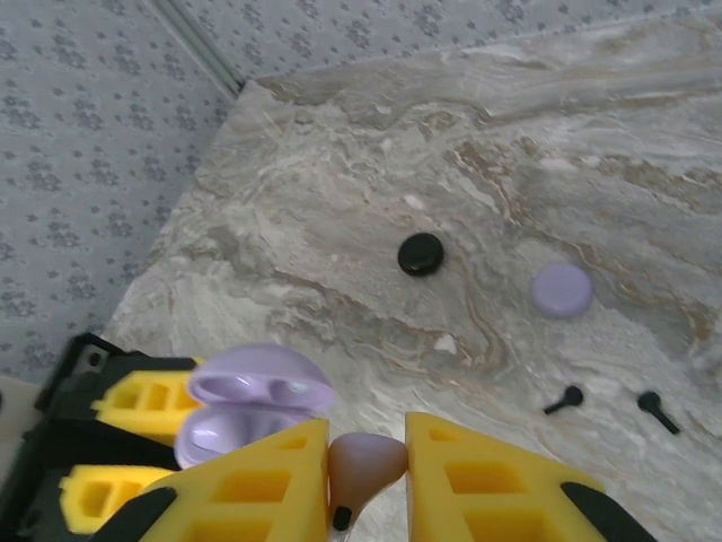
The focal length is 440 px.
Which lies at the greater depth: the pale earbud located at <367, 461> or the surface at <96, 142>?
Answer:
the surface at <96, 142>
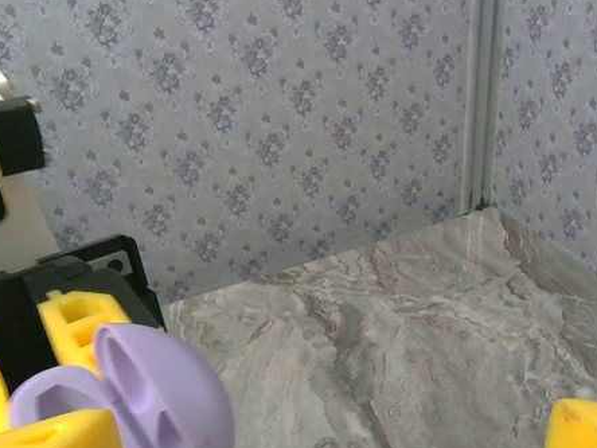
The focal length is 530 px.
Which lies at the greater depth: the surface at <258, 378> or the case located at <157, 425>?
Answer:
the surface at <258, 378>
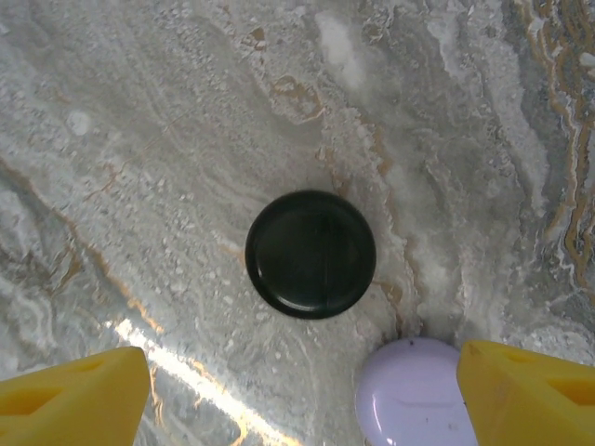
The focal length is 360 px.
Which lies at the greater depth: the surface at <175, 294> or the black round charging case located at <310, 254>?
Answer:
the surface at <175, 294>
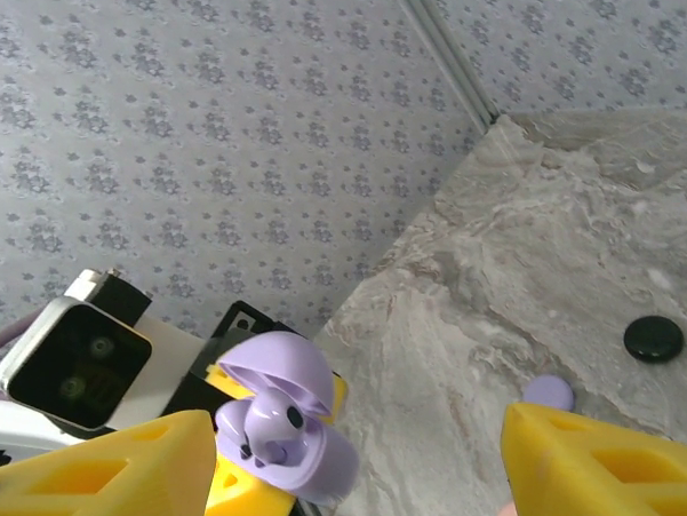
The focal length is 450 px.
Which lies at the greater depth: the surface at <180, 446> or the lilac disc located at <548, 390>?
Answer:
the lilac disc located at <548, 390>
